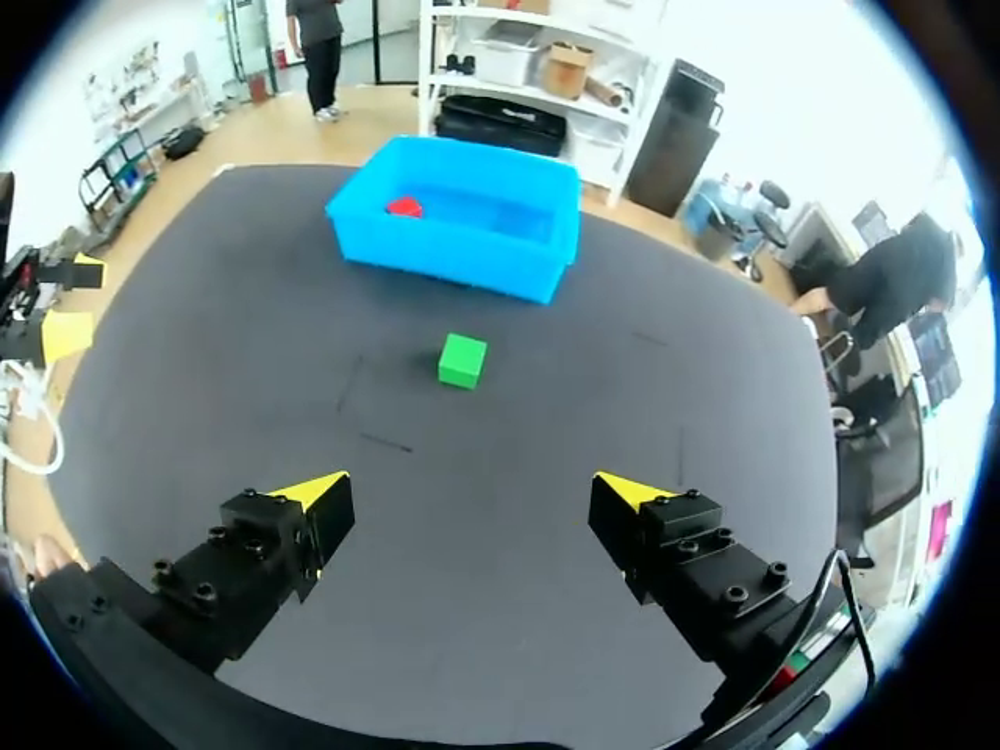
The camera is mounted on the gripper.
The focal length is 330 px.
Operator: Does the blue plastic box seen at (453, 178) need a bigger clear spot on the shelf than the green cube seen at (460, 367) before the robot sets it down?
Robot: Yes
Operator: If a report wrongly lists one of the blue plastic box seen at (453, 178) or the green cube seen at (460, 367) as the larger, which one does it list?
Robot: The green cube
